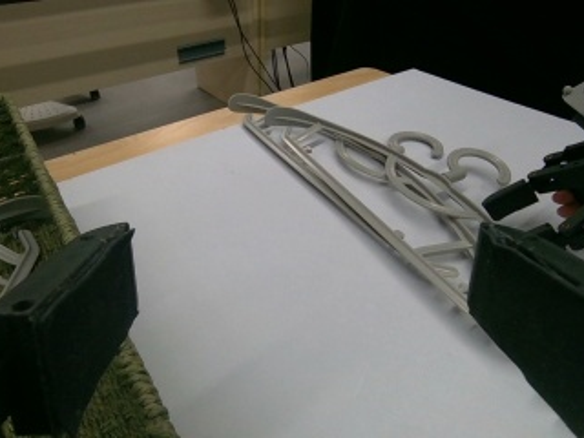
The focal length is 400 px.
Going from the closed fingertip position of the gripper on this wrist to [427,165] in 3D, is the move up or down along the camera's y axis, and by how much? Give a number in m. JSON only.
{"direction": "up", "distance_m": 0.069}

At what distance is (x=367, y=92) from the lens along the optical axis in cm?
62.2

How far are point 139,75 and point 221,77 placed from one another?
22.62 inches

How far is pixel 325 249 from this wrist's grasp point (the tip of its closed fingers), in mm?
236

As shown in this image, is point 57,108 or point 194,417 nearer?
point 194,417

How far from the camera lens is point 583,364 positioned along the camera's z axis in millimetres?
70

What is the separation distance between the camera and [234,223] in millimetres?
368

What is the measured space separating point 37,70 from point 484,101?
1289 millimetres

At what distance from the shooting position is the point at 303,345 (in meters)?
0.27

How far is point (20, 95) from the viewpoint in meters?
1.21

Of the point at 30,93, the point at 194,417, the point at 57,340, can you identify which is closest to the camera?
the point at 57,340

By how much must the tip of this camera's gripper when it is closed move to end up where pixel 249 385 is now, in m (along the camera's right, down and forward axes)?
(-0.028, 0.098, 0.133)

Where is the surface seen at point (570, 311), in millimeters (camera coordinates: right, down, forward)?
(48, 16, 72)

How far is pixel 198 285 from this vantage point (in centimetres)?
30.9

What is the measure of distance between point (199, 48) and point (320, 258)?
4.666ft

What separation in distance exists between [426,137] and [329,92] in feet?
0.69

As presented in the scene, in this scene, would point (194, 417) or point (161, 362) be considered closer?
point (194, 417)

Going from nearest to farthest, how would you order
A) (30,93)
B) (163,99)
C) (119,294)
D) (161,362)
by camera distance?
(119,294) < (161,362) < (30,93) < (163,99)

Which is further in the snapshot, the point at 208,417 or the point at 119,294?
the point at 208,417

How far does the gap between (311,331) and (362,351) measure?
0.04m

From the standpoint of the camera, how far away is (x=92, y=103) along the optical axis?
1.97 metres

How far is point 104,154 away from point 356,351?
394 millimetres

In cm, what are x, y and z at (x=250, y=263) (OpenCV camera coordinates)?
(-3.5, 3.7, 32.9)

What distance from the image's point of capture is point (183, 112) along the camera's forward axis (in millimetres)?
1918

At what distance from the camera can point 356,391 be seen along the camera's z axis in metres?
0.25

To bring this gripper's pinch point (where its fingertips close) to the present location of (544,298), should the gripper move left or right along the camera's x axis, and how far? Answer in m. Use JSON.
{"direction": "right", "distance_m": 0.046}

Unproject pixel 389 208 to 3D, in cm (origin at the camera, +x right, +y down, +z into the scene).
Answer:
(9.4, -1.0, 39.6)
